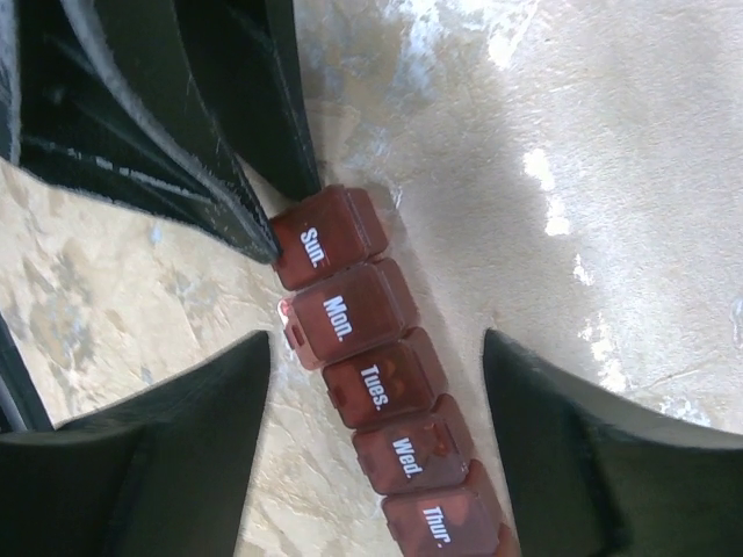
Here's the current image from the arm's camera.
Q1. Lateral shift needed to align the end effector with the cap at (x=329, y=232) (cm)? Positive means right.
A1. -1.6

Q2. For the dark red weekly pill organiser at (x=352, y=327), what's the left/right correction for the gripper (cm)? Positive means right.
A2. -0.8

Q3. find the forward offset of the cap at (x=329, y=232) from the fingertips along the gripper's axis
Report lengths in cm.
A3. 3.2

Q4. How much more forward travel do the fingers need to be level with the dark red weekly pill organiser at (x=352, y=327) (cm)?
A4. 0.8

